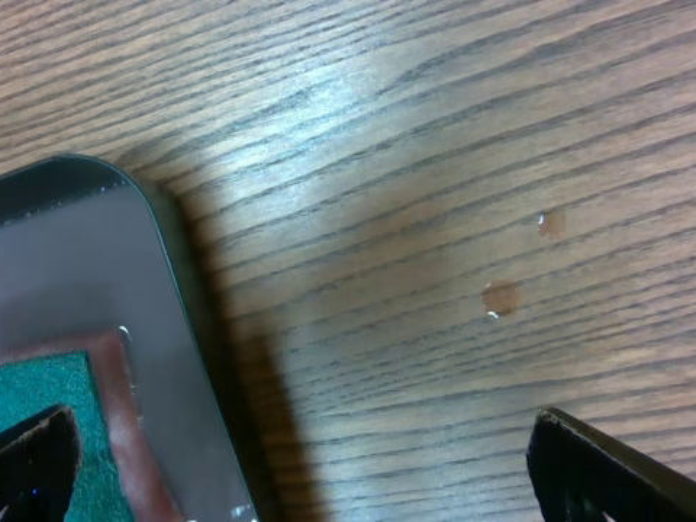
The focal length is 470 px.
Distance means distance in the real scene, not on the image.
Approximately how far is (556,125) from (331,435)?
0.139 metres

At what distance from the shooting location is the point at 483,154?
16.6 centimetres

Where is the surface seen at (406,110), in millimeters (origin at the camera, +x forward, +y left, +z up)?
(164, -20, 52)

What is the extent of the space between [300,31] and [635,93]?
113 millimetres

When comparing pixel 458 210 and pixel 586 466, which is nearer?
pixel 586 466

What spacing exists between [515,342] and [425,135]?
8.2 centimetres

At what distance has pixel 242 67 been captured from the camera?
16.1cm

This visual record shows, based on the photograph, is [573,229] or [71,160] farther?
[573,229]

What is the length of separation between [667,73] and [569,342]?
9.5 cm

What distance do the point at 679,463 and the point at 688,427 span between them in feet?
0.048

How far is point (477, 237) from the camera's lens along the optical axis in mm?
171

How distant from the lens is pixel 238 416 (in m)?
0.180

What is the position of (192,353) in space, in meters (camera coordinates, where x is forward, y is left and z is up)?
(0.177, 0.060, -0.036)

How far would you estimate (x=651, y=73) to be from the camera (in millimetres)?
162

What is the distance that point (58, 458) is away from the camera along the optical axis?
0.084 meters

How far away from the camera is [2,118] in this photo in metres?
0.164

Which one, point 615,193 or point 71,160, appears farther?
point 615,193

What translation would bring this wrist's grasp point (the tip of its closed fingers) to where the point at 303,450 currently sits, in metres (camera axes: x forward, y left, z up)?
(0.093, 0.008, -0.041)

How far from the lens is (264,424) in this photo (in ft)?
0.610

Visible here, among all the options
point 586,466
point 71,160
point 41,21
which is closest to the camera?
point 586,466

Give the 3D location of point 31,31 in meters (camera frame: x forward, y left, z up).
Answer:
(0.159, 0.115, 0.084)

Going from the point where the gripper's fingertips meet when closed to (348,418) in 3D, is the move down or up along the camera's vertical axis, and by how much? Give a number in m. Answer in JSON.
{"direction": "down", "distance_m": 0.027}

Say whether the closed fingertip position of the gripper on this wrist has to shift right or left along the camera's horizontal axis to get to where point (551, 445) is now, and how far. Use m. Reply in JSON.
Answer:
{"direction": "right", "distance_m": 0.047}

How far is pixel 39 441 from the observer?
77 millimetres

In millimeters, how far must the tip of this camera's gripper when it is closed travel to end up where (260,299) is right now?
88

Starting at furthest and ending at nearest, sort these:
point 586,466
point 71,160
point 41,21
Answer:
point 41,21, point 71,160, point 586,466
